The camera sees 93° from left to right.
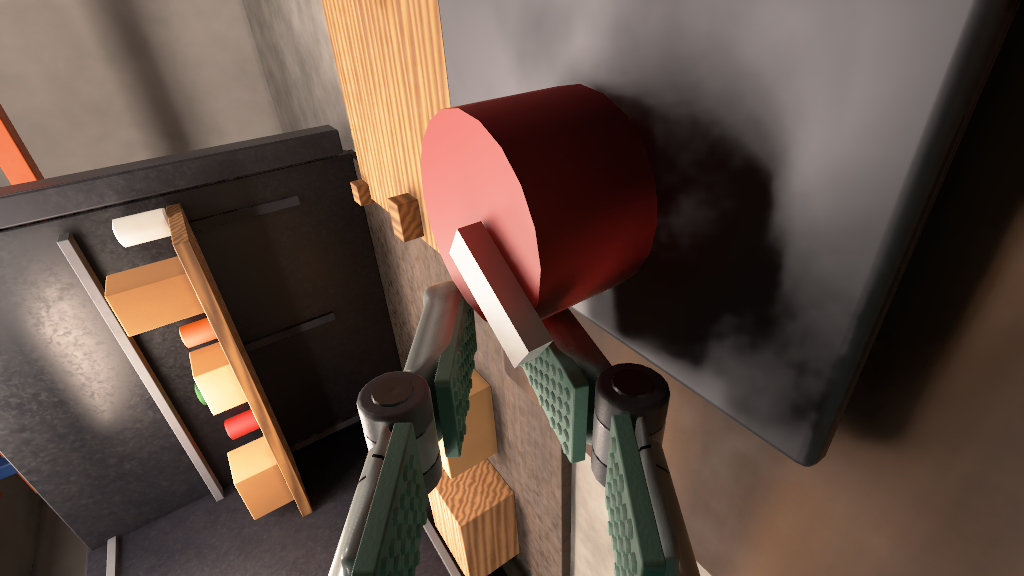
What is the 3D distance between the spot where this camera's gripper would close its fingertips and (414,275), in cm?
282.9

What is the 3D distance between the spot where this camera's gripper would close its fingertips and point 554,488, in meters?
2.29

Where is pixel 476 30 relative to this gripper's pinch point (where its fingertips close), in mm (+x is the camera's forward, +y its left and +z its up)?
(5, 9, 89)

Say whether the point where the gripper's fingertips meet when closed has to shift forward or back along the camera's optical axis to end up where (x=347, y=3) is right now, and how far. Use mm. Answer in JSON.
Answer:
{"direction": "forward", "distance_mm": 1685}

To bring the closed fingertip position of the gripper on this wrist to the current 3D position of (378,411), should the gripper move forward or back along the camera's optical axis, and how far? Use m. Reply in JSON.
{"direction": "back", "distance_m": 0.039}

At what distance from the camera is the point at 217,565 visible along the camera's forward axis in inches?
122.85

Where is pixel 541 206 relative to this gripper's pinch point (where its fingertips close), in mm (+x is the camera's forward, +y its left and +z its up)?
(-45, -7, 30)

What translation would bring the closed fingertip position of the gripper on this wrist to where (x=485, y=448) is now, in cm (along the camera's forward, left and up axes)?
(250.4, 14.1, -84.7)

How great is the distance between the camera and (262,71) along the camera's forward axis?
5034 millimetres

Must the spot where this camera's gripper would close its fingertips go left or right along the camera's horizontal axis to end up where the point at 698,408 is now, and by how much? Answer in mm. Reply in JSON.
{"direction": "right", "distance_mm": 52}

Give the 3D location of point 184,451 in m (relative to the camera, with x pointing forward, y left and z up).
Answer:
(3.324, 2.216, -1.106)

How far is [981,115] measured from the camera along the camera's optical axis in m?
0.07

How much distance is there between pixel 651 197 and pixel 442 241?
5.5 centimetres

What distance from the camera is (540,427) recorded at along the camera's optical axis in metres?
2.13

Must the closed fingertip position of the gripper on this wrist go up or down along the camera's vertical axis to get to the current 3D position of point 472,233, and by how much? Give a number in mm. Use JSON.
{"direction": "up", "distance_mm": 27}

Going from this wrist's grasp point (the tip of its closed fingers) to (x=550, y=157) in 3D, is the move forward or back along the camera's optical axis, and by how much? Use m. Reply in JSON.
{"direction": "back", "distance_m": 0.042}

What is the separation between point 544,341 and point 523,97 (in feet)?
0.17

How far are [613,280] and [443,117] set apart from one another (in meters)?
0.05

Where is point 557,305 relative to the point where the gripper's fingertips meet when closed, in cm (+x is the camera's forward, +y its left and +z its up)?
(-2.9, -1.1, 1.2)

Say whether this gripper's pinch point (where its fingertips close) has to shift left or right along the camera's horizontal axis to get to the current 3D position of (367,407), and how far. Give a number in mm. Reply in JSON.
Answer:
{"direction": "left", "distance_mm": 28}
